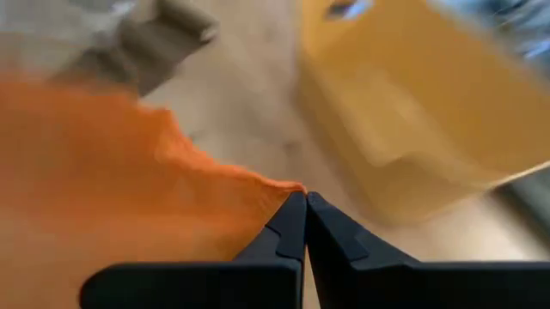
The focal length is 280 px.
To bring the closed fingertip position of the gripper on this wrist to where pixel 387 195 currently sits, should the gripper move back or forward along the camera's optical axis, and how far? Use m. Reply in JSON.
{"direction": "forward", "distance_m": 0.140}

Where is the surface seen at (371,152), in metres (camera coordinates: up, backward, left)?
(0.003, -0.248, -0.082)

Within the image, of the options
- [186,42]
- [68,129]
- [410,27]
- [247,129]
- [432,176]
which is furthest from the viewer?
[186,42]

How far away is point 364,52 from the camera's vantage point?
40.3cm

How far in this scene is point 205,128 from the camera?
12.35 inches

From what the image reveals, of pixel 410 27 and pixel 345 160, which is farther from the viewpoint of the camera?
pixel 410 27

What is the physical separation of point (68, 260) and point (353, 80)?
0.380 meters

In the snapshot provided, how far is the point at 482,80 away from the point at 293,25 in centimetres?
29.5

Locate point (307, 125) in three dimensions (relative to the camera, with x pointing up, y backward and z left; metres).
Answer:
(0.036, -0.341, -0.034)

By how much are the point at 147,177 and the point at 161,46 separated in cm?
22.3

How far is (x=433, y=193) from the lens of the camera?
8.06 inches

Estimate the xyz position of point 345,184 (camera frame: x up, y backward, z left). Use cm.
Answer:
(-3.2, -30.0, -7.1)

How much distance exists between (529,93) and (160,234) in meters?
0.368

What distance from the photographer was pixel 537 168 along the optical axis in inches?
7.52

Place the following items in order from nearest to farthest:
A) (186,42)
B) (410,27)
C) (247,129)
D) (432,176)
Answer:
(432,176) → (247,129) → (410,27) → (186,42)

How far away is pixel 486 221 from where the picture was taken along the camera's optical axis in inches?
11.93

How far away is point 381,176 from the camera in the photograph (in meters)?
0.244

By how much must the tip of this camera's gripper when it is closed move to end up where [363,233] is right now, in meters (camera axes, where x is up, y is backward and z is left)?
(-0.002, 0.038, -0.011)

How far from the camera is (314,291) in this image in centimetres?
23.3

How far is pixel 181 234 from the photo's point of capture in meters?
0.228

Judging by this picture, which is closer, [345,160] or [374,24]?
[345,160]

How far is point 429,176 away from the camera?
0.643ft

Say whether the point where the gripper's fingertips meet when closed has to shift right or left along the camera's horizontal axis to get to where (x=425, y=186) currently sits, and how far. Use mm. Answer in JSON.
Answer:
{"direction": "right", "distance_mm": 97}

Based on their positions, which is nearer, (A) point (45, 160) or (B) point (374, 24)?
(A) point (45, 160)

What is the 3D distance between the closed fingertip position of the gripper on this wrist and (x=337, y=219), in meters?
0.030

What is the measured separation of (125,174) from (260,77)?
0.699 ft

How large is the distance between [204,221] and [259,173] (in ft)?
0.259
